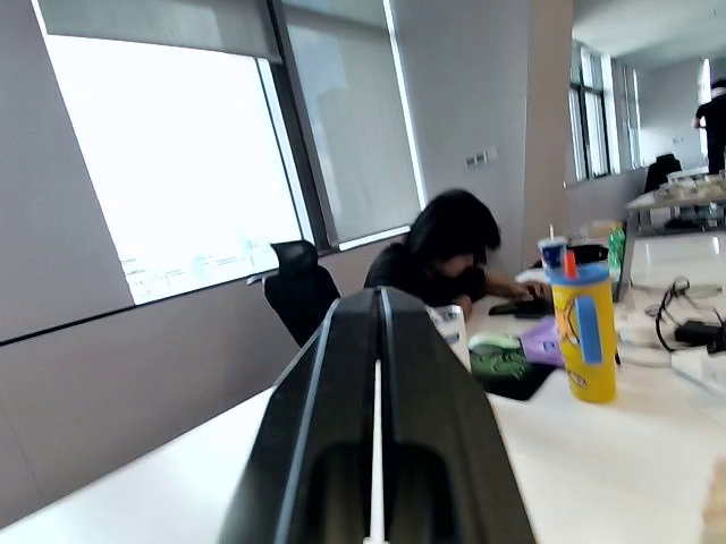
1. What is the true length of the yellow bottle, not its size in pixels?
216 mm
2. Range to the yellow bottle?
519 mm
